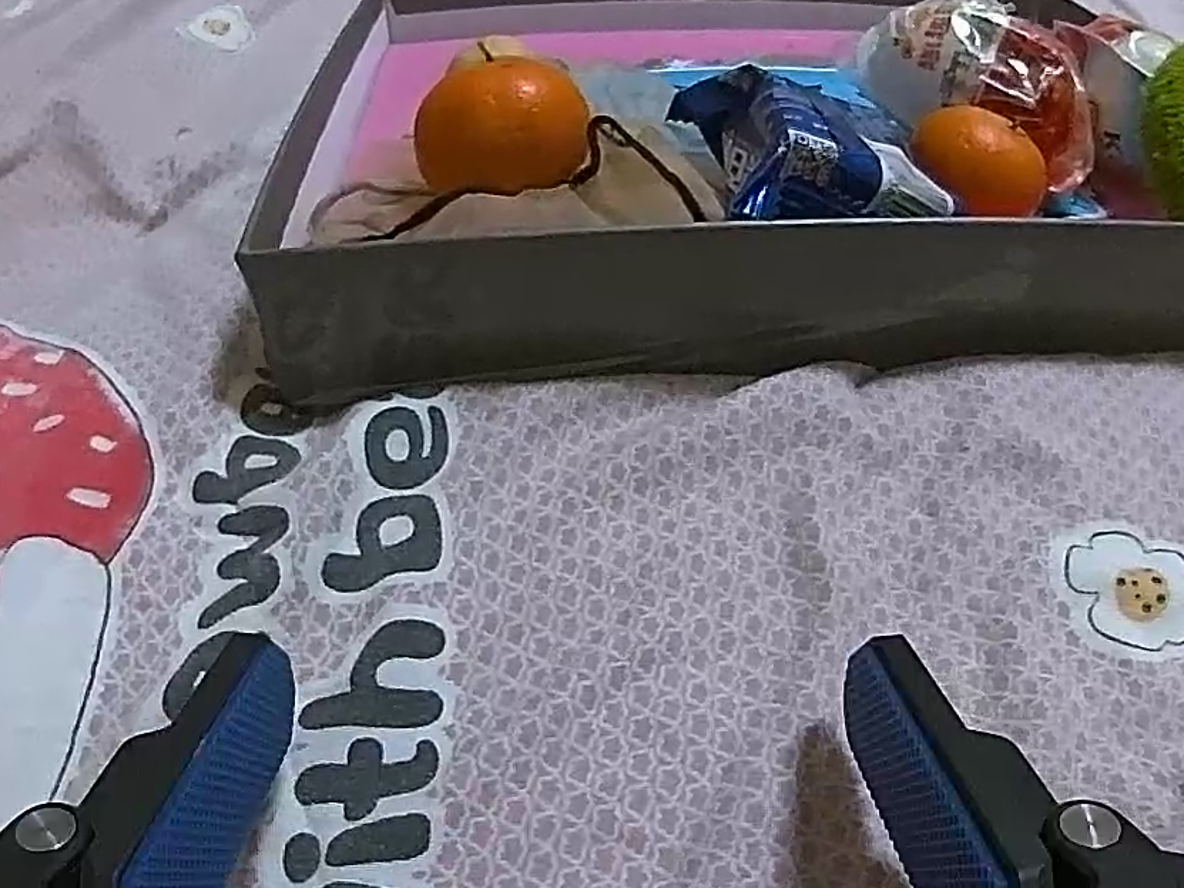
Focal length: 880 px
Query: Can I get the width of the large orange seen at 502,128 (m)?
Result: 0.038 meters
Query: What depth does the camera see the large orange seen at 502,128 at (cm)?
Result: 17.9 centimeters
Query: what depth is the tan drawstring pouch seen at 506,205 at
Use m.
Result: 0.176 meters
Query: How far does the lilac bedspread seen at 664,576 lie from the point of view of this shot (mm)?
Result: 148 millimeters
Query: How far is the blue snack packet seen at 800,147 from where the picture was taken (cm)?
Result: 16.6 centimeters
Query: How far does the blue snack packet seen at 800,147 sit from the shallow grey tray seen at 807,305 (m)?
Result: 0.032 meters
